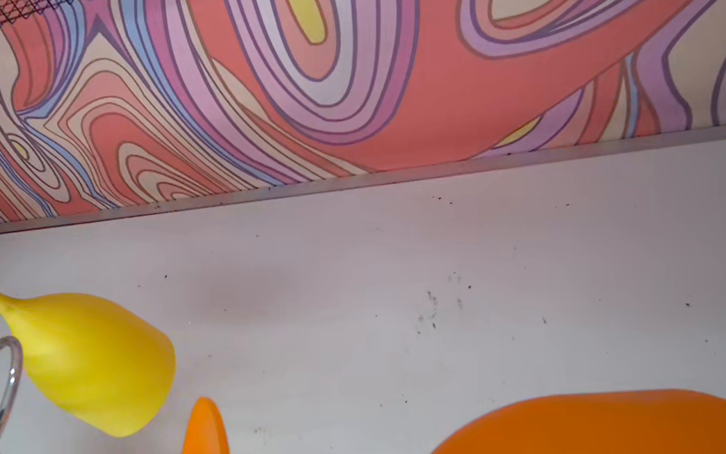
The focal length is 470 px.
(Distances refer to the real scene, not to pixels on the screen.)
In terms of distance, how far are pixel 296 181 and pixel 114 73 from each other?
0.922 feet

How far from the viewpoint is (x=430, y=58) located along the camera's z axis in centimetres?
55.6

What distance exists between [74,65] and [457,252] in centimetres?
50.7

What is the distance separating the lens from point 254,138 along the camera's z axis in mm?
631

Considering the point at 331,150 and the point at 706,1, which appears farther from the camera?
the point at 331,150

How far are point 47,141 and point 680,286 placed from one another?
0.769m

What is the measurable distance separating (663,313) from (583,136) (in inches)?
8.54

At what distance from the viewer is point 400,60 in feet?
1.831

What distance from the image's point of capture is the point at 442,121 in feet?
2.026

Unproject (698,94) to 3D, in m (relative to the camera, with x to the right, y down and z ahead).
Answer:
(0.316, -0.118, 0.602)

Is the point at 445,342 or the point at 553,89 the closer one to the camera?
the point at 445,342

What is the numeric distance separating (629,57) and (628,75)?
0.069ft

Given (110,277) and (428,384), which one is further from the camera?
(110,277)

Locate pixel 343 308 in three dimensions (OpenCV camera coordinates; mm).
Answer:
(-26, 88, 547)

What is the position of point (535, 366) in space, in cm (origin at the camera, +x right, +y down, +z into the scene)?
(15.2, 12.5, 48.9)

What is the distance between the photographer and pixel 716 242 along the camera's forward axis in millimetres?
539

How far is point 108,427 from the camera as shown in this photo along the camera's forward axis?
28.5 centimetres

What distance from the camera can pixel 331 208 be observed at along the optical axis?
2.068 ft

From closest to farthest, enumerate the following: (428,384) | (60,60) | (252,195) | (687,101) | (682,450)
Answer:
(682,450)
(428,384)
(60,60)
(687,101)
(252,195)

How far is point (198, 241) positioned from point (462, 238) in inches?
13.48

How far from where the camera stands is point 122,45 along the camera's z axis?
522mm

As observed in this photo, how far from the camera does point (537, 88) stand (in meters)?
0.590

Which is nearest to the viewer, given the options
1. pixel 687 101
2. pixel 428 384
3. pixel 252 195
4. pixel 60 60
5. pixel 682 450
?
pixel 682 450
